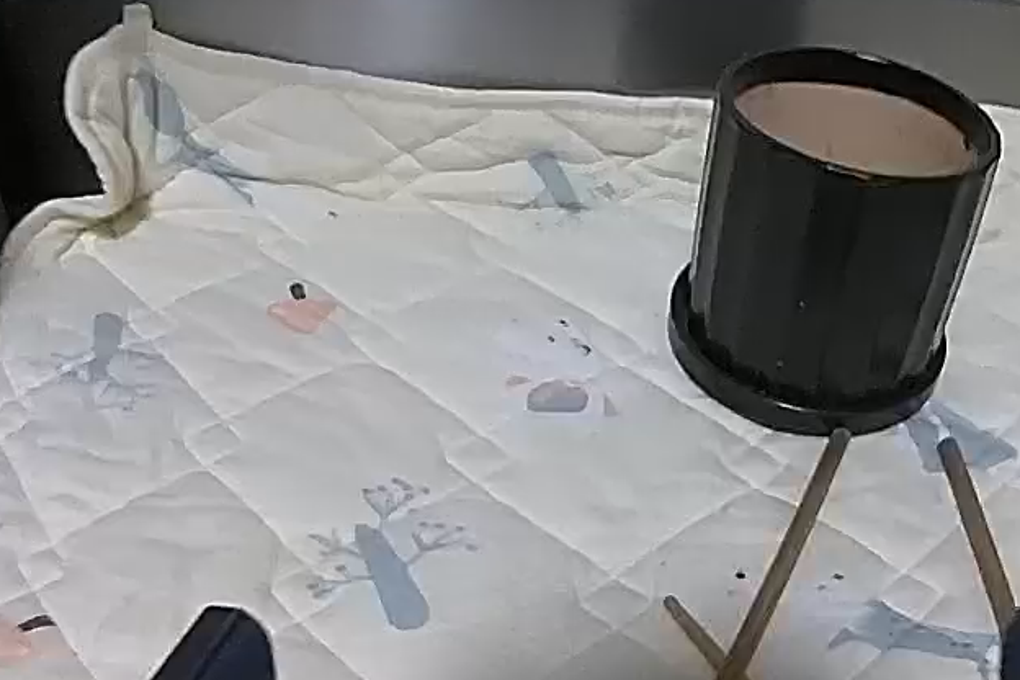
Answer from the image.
<question>Would the black round holder at pixel column 837, row 311 be in the half of this photo touching the neighbouring image if the neighbour went on the right?</question>
<answer>Yes</answer>
<question>Is the claim 'the thin wooden stick at pixel column 827, row 466 is not on the left side of the photo' correct?</question>
<answer>Yes</answer>
